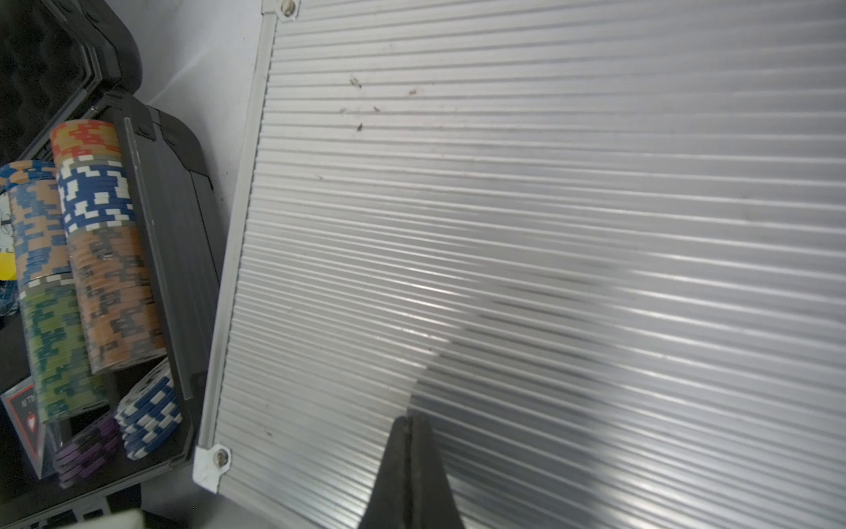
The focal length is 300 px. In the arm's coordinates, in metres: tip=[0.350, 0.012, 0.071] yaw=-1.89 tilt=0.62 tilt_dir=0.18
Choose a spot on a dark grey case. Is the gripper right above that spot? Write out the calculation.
Dark grey case: at (173, 206)
Where the gripper would land: (417, 430)
Gap right in the image ~ -0.161 m
Gap up in the image ~ 0.087 m
Image right, in the arm's axes = (cos(yaw), sin(yaw)) = (cos(-1.89), sin(-1.89)) = (-0.314, -0.949)
Image up, in the arm's axes = (-sin(yaw), cos(yaw)) = (0.949, -0.314)
Move = gap right * image right + gap up * image up = -0.161 * (-0.314, -0.949) + 0.087 * (0.949, -0.314) = (0.133, 0.125) m
New position = tip + move = (0.350, 0.012) + (0.133, 0.125) = (0.483, 0.137) m
Distance to move = sqrt(0.133**2 + 0.125**2) = 0.183 m
Lined up (within 0.02 m)? 0.183 >= 0.02, so no
